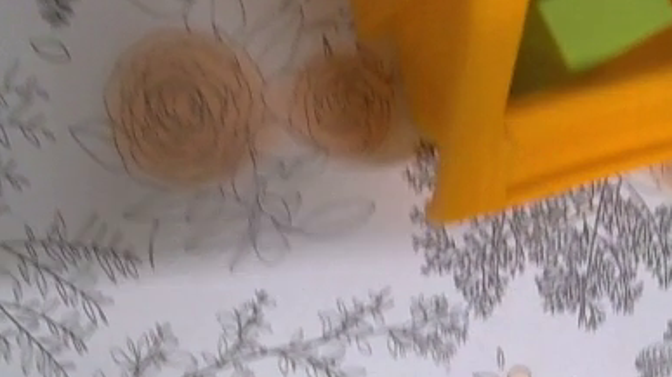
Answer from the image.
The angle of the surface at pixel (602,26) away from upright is 88°.
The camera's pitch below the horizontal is 78°.
